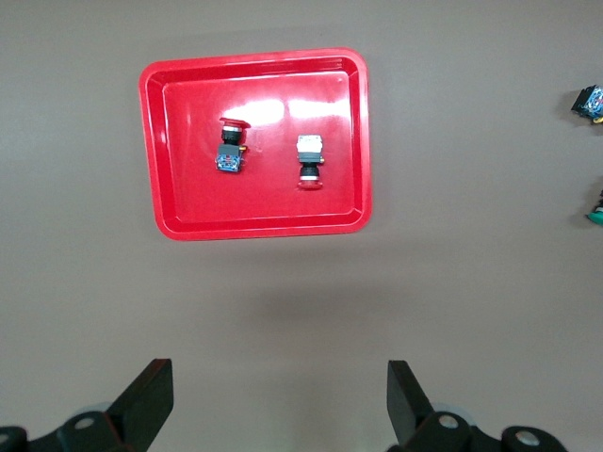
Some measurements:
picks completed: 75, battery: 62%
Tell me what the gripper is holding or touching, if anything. The gripper isn't holding or touching anything.
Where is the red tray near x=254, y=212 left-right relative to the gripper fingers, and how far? Left: 69 millimeters.
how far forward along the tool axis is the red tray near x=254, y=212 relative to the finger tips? 421 millimeters.
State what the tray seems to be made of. It seems to be made of shiny plastic.
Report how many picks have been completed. 75 picks have been completed.
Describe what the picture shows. Two black gripper fingers are open at the bottom of the view, above a plain grey surface with a red tray holding two small toy figures, and two more small objects are partly visible at the right edge.
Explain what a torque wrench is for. A torque wrench is for tightening bolts or nuts to a set torque.
